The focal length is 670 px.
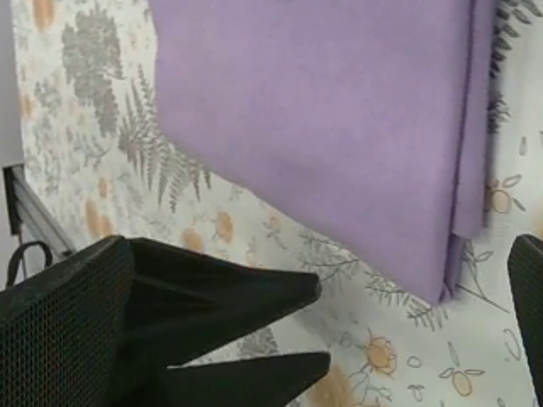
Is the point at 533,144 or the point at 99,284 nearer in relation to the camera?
the point at 99,284

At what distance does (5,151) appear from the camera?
90.0cm

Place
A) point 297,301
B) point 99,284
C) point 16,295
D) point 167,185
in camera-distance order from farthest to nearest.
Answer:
point 167,185, point 297,301, point 99,284, point 16,295

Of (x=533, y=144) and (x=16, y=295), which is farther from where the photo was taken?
(x=533, y=144)

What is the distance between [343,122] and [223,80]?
82mm

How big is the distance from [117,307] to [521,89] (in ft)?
0.45

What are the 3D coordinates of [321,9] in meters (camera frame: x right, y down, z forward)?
(0.019, -0.073, 0.247)

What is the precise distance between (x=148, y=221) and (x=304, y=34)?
0.906 feet

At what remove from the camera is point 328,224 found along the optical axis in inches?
10.75

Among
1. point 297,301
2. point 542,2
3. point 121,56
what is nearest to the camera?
point 542,2

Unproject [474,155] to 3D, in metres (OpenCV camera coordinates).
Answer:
(0.066, -0.016, 0.212)

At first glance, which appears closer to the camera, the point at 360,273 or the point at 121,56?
the point at 360,273

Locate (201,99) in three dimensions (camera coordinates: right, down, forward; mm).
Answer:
(-35, -53, 337)

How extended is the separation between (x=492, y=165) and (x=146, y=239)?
14.0 centimetres

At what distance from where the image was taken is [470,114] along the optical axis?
0.21m

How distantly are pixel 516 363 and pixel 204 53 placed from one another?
199 mm

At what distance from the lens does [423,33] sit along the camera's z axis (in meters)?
0.21

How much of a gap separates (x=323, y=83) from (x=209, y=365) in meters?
0.13

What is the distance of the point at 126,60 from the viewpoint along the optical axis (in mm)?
486

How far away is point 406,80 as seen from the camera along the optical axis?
22.4 cm

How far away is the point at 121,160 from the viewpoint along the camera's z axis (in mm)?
530

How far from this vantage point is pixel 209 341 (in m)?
0.24

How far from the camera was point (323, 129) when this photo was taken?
263 mm
